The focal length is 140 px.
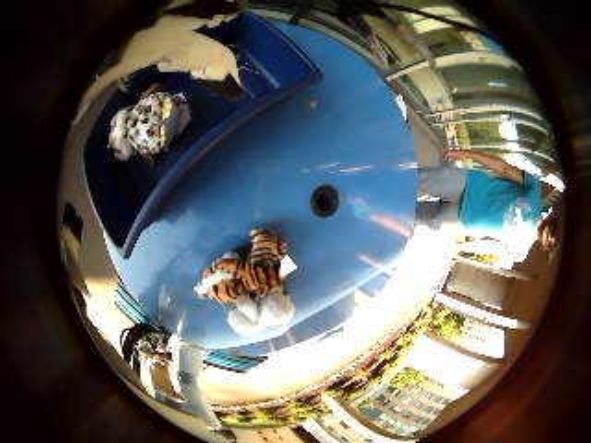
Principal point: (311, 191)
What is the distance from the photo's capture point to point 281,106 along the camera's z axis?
0.236 m

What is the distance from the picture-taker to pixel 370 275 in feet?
1.430

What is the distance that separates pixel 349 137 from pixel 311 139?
0.112 m

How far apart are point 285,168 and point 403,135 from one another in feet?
1.594

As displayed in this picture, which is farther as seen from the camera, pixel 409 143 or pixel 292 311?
pixel 409 143

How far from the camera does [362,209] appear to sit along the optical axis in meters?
0.364

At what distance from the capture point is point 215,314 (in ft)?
0.713

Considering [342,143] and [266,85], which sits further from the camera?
[342,143]

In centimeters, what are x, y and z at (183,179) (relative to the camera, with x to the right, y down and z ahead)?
(-20.5, -4.1, 17.7)

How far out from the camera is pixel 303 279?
30.6 cm

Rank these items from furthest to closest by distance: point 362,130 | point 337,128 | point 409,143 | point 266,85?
point 409,143
point 362,130
point 337,128
point 266,85

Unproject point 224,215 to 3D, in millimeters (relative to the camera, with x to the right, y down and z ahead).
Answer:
(-145, 18, 217)

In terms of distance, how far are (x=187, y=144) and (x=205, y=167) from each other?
0.169 feet

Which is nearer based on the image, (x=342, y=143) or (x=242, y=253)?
(x=242, y=253)

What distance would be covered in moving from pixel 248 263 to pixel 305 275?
0.168 metres

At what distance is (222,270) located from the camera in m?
0.167

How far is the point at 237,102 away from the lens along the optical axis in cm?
19.7

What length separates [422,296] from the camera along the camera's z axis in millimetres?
2999

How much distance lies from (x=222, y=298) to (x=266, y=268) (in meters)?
0.088

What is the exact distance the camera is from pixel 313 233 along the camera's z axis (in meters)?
0.301

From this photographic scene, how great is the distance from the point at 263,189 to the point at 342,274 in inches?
12.29

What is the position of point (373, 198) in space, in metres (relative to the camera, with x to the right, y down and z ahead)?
(0.190, -0.018, 0.382)

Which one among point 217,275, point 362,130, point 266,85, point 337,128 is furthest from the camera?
point 362,130
